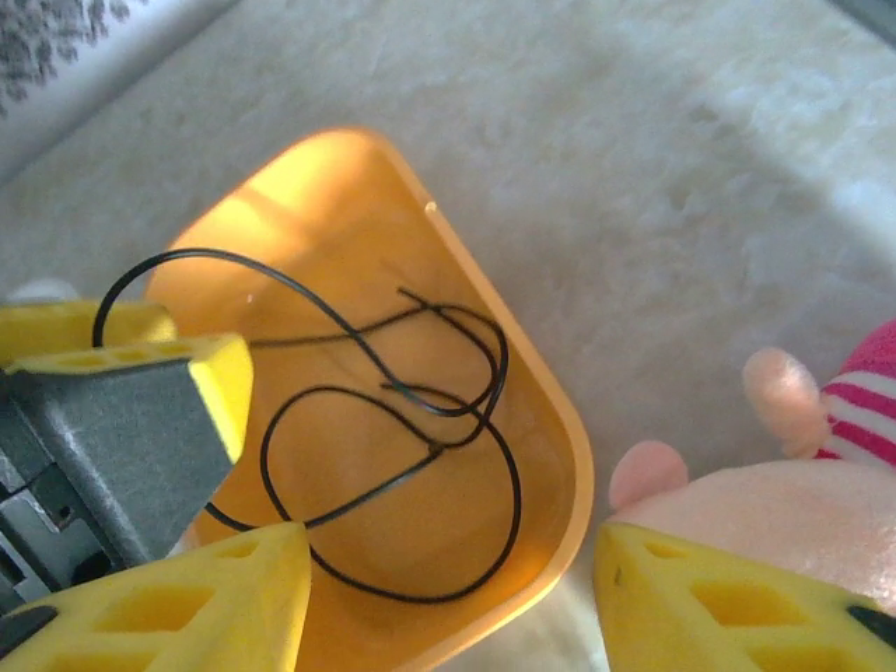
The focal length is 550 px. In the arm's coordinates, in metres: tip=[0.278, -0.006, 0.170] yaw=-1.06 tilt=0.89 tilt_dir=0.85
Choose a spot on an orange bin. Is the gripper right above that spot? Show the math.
Orange bin: at (338, 213)
Going straight down, the gripper lands at: (562, 550)
Error right in the image ~ -0.131 m
Error up in the image ~ 0.192 m
Image right, in the arm's axes = (cos(yaw), sin(yaw)) = (cos(-1.06), sin(-1.06)) = (0.489, -0.872)
Image up, in the arm's axes = (-sin(yaw), cos(yaw)) = (0.872, 0.489)
Move = error right * image right + error up * image up = -0.131 * (0.489, -0.872) + 0.192 * (0.872, 0.489) = (0.103, 0.208) m
New position = tip + move = (0.278, -0.006) + (0.103, 0.208) = (0.381, 0.202) m
Length of the move = sqrt(0.103**2 + 0.208**2) = 0.232 m
Lined up (within 0.02 m)? 0.232 >= 0.02, so no
